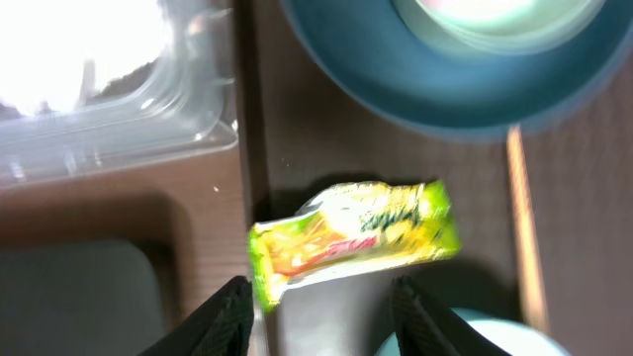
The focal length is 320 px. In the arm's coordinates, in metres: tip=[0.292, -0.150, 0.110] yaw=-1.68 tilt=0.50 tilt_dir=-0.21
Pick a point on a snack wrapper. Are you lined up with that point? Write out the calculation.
Snack wrapper: pixel (372, 226)
Where the gripper would land: (307, 239)
Error right in the image ≈ 0.040 m
Error up in the image ≈ 0.008 m
Image right, in the arm's axes = (cos(yaw), sin(yaw)) = (cos(-1.68), sin(-1.68)) = (-0.109, -0.994)
Image up, in the arm's axes = (-sin(yaw), cos(yaw)) = (0.994, -0.109)
Move = error right × image right + error up × image up = 0.040 × (-0.109, -0.994) + 0.008 × (0.994, -0.109) = (0.004, -0.041) m
Goal = tip + move = (0.292, -0.150) + (0.004, -0.041) = (0.296, -0.191) m
Length of the move = √(0.004² + (-0.041)²) = 0.041 m
Lined up (within 0.02 m)? 0.041 ≥ 0.02, so no
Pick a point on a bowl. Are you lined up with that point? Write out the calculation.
Bowl: pixel (458, 99)
Where the gripper would land: (307, 239)
Error right in the image ≈ 0.091 m
Error up in the image ≈ 0.088 m
Image right, in the arm's axes = (cos(yaw), sin(yaw)) = (cos(-1.68), sin(-1.68)) = (-0.109, -0.994)
Image up, in the arm's axes = (-sin(yaw), cos(yaw)) = (0.994, -0.109)
Move = error right × image right + error up × image up = 0.091 × (-0.109, -0.994) + 0.088 × (0.994, -0.109) = (0.078, -0.100) m
Goal = tip + move = (0.292, -0.150) + (0.078, -0.100) = (0.370, -0.250) m
Length of the move = √(0.078² + (-0.100)²) = 0.127 m
Lined up (within 0.02 m)? 0.127 ≥ 0.02, so no
